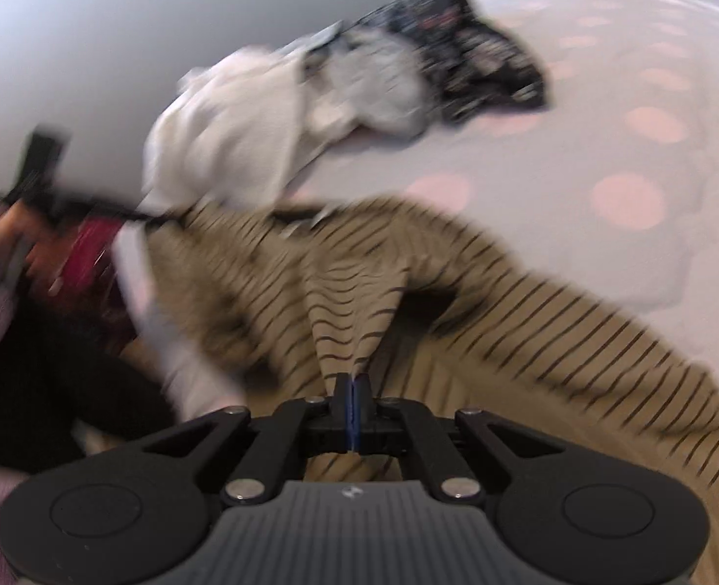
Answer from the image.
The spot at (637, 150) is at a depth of 26.9 centimetres.
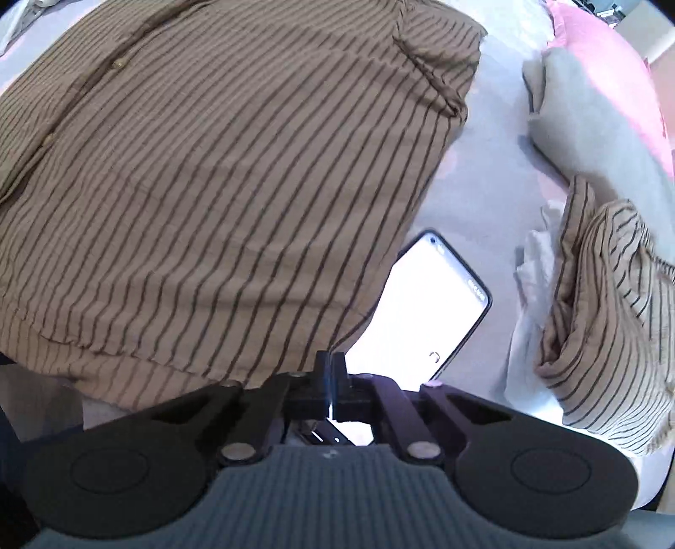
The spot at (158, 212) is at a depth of 18.7 centimetres.
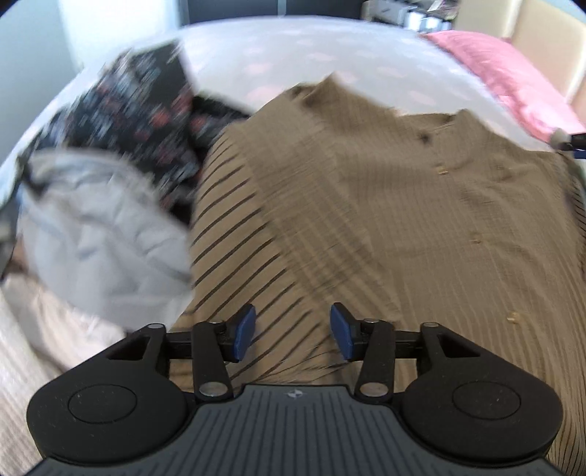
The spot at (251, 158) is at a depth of 20.9 centimetres.
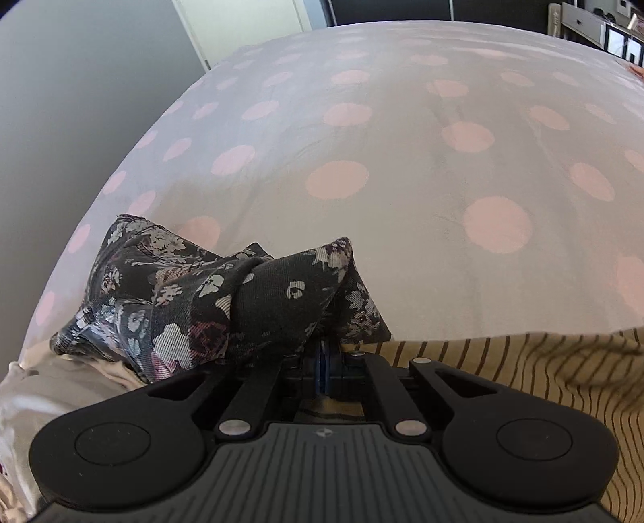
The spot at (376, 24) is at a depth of 71.5 centimetres.
